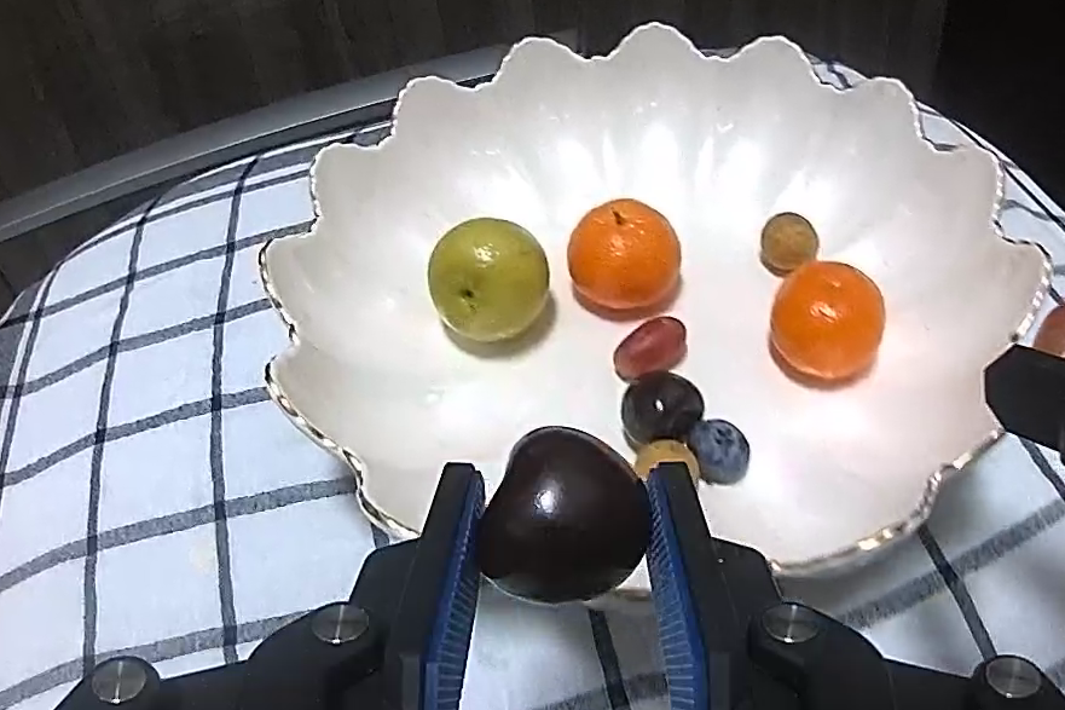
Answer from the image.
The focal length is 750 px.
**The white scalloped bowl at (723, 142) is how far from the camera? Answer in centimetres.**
Roughly 35.6 cm.

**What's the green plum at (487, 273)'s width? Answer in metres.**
Somewhere near 0.046 m.

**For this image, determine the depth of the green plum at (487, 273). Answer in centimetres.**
It's 27.6 cm away.

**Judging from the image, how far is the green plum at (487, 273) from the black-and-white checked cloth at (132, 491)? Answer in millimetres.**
Somewhere around 173 mm.

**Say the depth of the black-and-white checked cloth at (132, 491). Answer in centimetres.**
The black-and-white checked cloth at (132, 491) sits about 26.1 cm away.

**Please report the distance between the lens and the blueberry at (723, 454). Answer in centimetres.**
Roughly 24.1 cm from the viewpoint.

